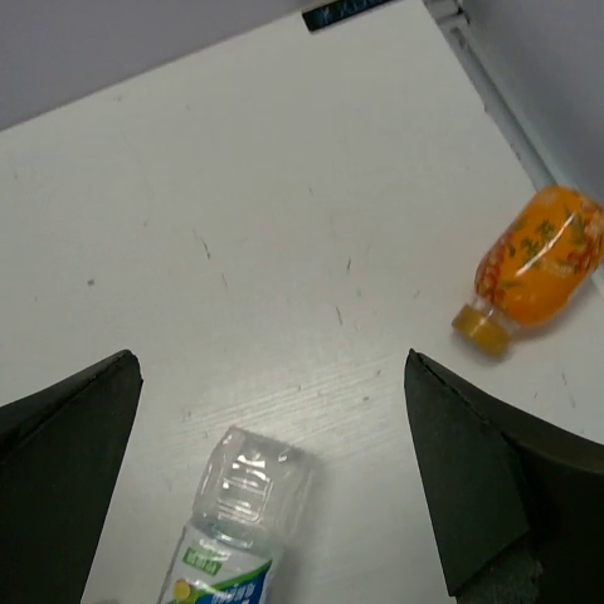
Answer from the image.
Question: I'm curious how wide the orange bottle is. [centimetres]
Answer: 6.0 centimetres.

